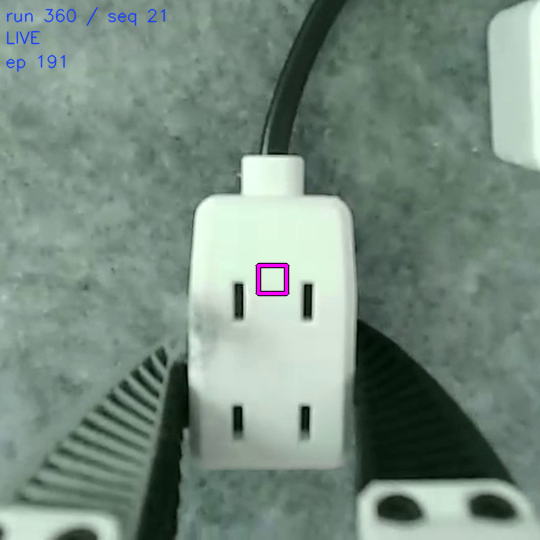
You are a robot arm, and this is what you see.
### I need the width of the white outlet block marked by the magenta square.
Close to 2.9cm.

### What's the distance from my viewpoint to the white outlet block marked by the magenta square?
9.6cm or so.

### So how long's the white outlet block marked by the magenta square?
I'd guess 5.5cm.

